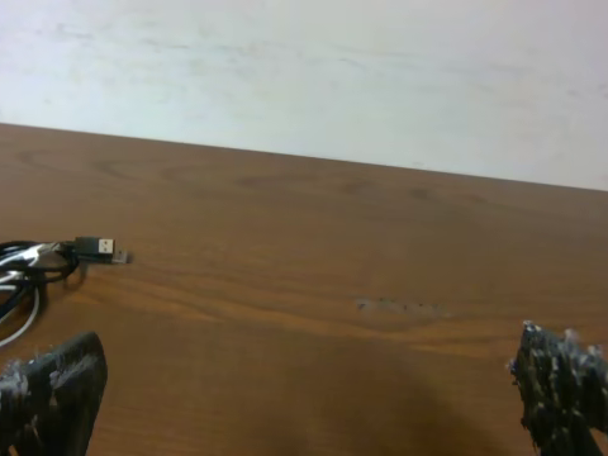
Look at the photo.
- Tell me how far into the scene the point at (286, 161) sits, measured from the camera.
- 580 mm
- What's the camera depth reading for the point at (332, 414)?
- 265 mm
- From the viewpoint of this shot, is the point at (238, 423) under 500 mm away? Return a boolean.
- true
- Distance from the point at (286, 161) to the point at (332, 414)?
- 384 mm
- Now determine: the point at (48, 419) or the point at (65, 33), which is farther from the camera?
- the point at (65, 33)
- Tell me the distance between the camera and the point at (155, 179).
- 515 mm
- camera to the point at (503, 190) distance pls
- 563 mm
